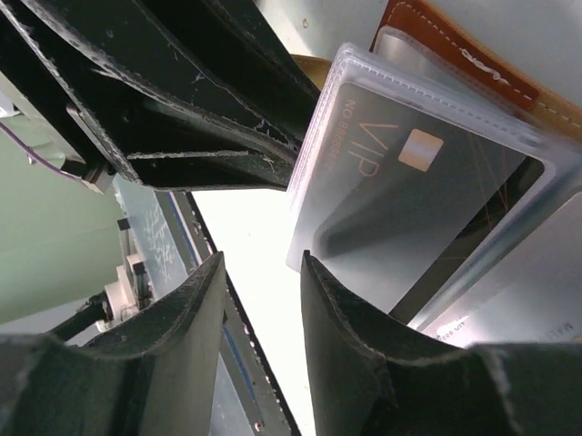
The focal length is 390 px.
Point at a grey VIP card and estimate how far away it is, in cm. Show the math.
Position in the image: (408, 174)
Endpoints: (313, 172), (459, 235)
Size in the image = √((459 - 313)² + (235 - 172)²) = 159 px
Actual size ≈ 4.8 cm
Depth = focal length × actual size / size in the image = 390 × 4.8 / 159 = 11.8 cm
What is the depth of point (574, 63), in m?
0.091
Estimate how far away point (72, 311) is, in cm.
209.9
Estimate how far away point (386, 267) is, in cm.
13.6
